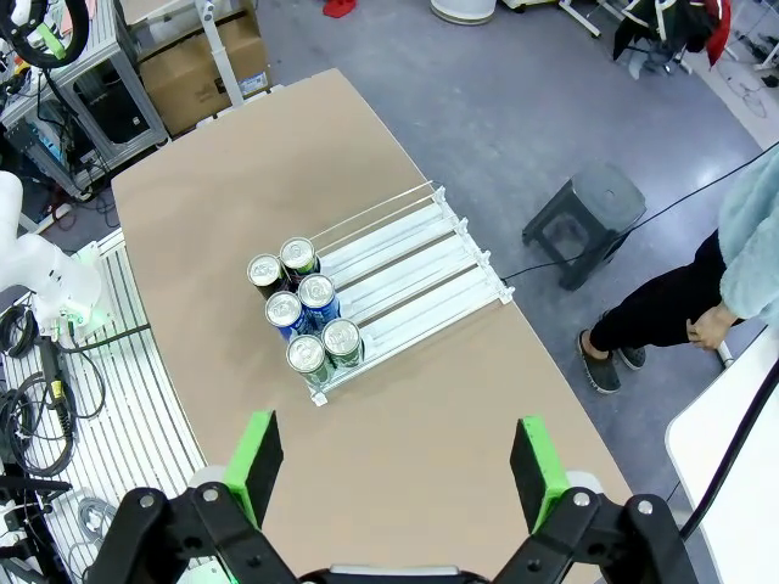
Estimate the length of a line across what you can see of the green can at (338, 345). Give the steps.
Physical size: about 4.7 cm
Edges: (327, 351), (359, 335)
Apparent size = sqrt((359 - 327)^2 + (351 - 335)^2) = 36 px
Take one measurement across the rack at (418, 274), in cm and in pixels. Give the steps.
Physical size: about 21.5 cm
Edges: (355, 240), (413, 344)
Apparent size = sqrt((413 - 355)^2 + (344 - 240)^2) = 119 px
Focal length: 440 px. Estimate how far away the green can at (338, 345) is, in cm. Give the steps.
Depth = focal length * physical size / apparent size = 440 * 4.7 / 36 = 57.4 cm
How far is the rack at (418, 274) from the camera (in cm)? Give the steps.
Depth = focal length * physical size / apparent size = 440 * 21.5 / 119 = 79.5 cm
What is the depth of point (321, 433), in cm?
68.0
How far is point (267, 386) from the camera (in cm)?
70.4
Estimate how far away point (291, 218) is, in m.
0.81
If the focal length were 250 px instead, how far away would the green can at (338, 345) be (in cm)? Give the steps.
Depth = focal length * physical size / apparent size = 250 * 4.7 / 36 = 32.6 cm
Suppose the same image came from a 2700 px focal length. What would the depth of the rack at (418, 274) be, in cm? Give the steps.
Depth = focal length * physical size / apparent size = 2700 * 21.5 / 119 = 487.8 cm
